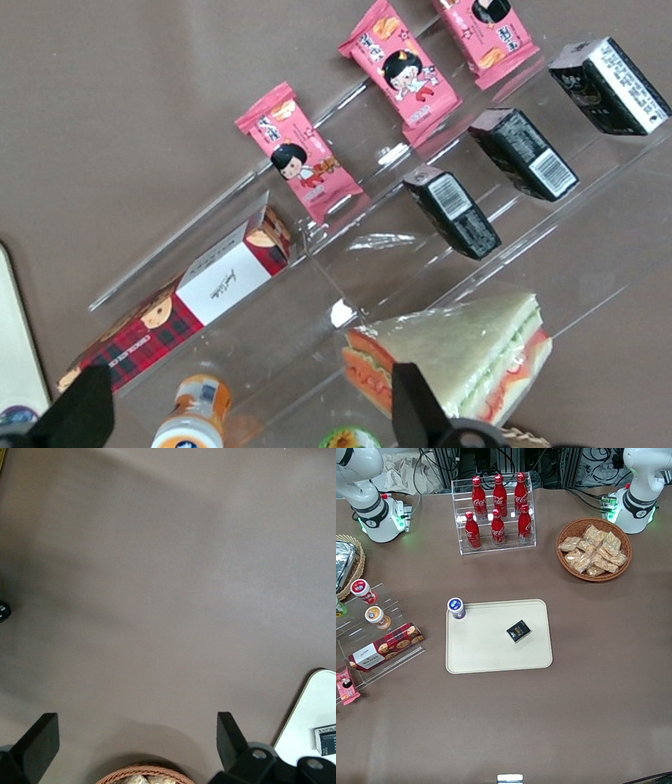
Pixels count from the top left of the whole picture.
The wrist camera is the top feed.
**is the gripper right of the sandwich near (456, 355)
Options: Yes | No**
No

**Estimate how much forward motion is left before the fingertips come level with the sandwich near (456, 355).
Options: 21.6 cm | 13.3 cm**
13.3 cm

